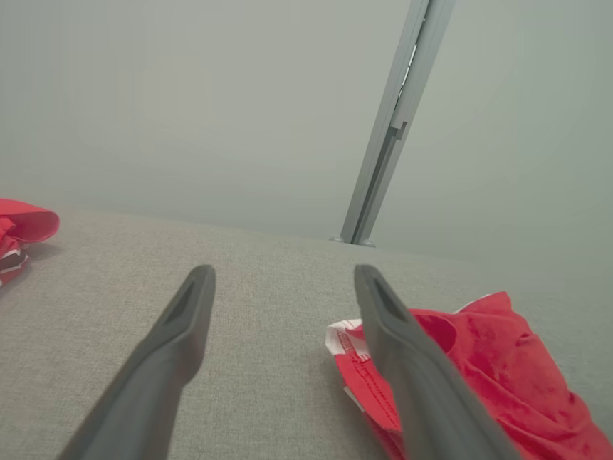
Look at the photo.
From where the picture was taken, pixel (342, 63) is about 24.6 inches away.
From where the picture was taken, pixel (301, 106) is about 25.6 inches away.
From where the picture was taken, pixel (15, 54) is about 21.4 inches away.
